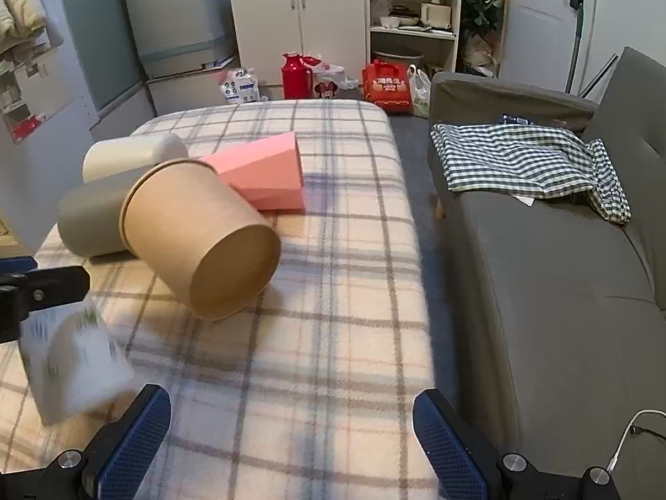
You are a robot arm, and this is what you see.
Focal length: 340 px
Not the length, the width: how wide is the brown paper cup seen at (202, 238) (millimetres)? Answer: It measures about 71 mm.
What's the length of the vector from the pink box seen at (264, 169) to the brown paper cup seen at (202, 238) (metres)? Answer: Somewhere around 0.106 m.
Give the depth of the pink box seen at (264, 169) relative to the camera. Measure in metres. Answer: Roughly 0.256 m from the viewpoint.
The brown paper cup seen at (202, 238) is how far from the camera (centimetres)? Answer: 18.0 cm.
